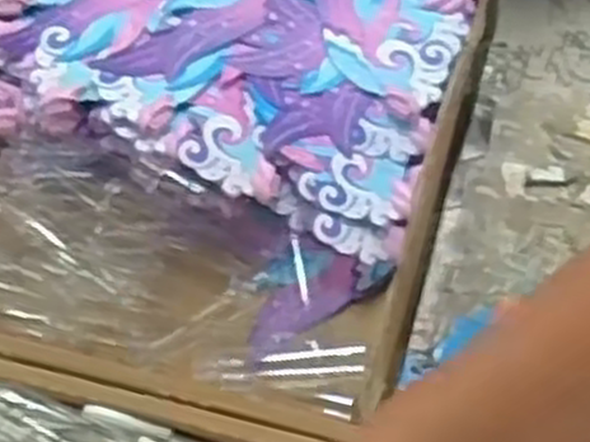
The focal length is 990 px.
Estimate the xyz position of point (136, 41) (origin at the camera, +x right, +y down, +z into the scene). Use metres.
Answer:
(-0.106, -0.120, 0.675)

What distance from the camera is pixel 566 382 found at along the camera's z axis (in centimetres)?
35.5

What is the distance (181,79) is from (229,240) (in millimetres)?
110

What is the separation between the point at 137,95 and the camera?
0.644 m

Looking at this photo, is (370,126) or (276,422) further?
(370,126)

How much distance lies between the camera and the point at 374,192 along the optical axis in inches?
25.16

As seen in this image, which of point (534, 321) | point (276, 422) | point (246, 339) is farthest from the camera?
point (246, 339)

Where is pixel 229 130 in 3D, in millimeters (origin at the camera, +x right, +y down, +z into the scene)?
(-42, -58, 642)

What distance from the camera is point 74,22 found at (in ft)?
2.256

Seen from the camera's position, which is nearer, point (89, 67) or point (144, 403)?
point (144, 403)

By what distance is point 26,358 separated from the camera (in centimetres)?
59.0

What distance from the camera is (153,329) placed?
64.0 centimetres

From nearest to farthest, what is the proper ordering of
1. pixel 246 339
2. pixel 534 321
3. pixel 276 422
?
pixel 534 321 → pixel 276 422 → pixel 246 339

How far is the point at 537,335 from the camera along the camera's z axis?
358mm

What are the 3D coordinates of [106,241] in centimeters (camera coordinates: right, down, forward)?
(-12.1, 1.4, 63.9)

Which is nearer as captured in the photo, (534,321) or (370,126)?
(534,321)

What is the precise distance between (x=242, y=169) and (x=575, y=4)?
0.298 metres

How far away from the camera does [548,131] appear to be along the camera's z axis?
0.700m

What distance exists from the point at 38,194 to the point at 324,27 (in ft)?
0.738

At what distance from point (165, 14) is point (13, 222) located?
175 mm

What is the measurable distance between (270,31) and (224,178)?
0.127 m

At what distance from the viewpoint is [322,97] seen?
0.670 m

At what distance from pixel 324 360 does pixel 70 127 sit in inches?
8.97
